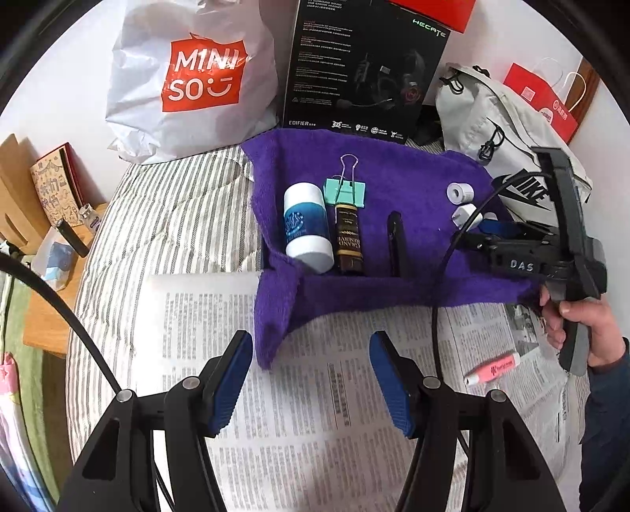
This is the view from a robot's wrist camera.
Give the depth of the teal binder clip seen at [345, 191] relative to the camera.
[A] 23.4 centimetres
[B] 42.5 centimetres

[A]

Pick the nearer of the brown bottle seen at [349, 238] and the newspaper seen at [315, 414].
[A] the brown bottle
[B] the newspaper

[B]

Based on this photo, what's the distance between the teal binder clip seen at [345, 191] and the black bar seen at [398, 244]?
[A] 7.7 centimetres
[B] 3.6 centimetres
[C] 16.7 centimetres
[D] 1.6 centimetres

[A]

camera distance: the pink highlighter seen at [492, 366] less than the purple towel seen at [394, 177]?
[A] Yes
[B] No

[A]

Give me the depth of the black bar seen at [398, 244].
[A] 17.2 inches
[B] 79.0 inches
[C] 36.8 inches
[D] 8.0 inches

[D]

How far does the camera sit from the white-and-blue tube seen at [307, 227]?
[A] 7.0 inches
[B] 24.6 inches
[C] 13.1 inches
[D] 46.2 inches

[A]

